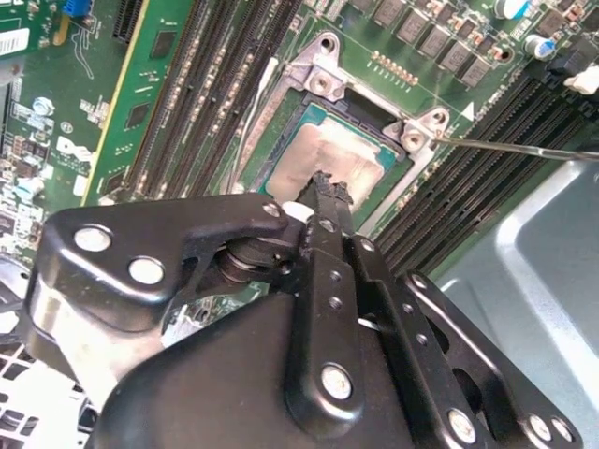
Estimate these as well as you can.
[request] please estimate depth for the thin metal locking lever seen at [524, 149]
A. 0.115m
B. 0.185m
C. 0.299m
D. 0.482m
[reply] A.
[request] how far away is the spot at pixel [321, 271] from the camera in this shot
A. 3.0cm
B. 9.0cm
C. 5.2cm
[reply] B.
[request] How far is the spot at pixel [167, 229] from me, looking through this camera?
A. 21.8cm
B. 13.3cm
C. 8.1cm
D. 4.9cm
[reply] C.
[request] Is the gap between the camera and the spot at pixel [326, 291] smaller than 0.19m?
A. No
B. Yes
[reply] B.
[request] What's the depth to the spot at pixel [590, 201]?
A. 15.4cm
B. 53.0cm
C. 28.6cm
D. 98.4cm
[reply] A.
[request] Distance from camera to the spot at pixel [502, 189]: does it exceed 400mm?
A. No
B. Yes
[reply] A.
